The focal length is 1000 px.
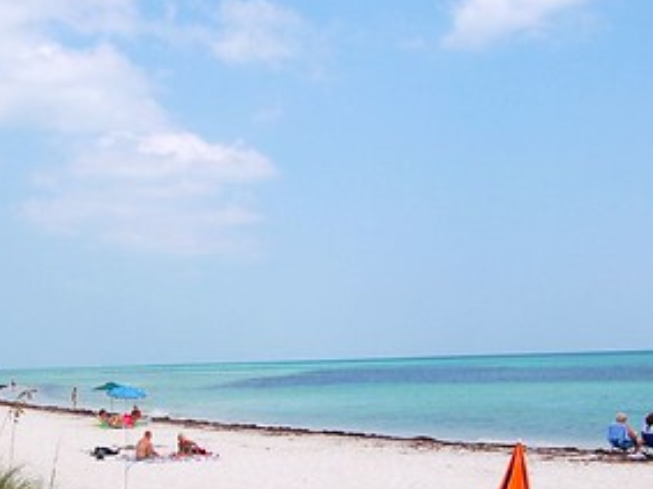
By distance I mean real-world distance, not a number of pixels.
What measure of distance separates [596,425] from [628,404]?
46.6ft

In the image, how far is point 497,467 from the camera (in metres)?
19.6

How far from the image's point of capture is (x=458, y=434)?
102 feet

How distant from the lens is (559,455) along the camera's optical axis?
22316 mm

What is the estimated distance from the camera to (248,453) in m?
22.4

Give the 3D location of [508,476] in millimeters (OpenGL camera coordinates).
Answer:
(1541, -1964, -8282)

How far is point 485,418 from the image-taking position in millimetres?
38747

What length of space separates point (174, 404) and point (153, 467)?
1424 inches

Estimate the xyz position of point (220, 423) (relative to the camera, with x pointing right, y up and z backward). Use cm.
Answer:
(-392, -663, -3633)

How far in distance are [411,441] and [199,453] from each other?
8416mm

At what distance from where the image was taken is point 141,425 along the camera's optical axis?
104 ft

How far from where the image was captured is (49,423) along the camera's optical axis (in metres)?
33.5

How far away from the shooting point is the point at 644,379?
77.0 meters

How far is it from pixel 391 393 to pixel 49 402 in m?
23.4

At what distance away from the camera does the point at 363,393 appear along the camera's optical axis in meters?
69.3

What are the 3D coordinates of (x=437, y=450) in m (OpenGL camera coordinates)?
(2.69, -5.02, -23.80)
